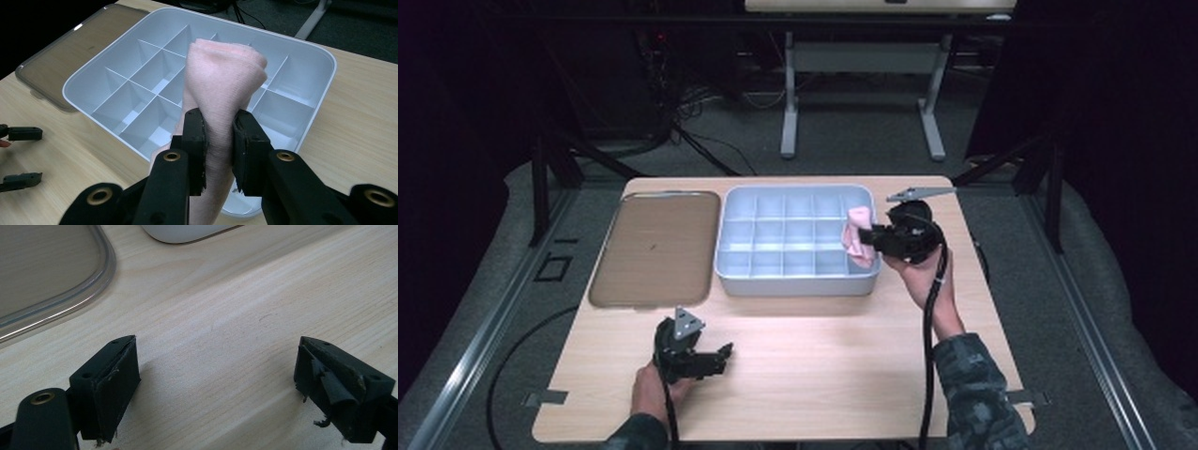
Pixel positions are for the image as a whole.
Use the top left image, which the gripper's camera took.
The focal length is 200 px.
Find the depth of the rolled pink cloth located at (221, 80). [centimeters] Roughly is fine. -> Roughly 9 centimeters from the viewpoint.
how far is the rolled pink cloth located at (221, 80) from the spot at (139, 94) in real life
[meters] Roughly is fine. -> Just about 0.26 meters.
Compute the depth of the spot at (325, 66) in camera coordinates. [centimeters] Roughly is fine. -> Roughly 27 centimeters.
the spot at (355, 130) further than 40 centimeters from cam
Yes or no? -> no
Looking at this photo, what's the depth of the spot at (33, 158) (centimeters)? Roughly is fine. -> I'd estimate 32 centimeters.
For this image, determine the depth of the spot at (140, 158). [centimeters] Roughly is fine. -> I'd estimate 30 centimeters.
